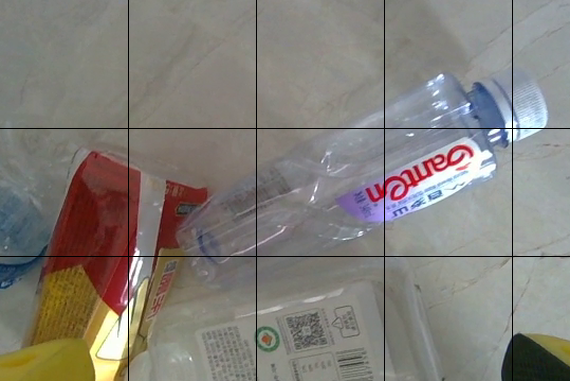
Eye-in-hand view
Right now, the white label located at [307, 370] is 10 cm from the gripper tips.
